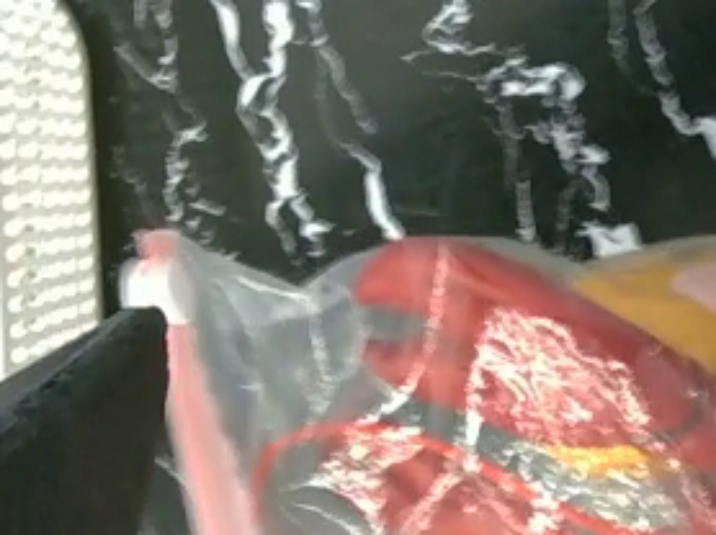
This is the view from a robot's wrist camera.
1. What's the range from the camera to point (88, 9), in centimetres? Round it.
about 52 centimetres
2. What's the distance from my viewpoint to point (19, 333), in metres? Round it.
about 0.49 metres
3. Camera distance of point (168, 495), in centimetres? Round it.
about 54 centimetres
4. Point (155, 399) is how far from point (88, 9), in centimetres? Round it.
about 41 centimetres
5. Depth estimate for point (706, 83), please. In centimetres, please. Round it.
about 36 centimetres
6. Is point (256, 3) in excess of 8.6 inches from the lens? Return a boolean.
true
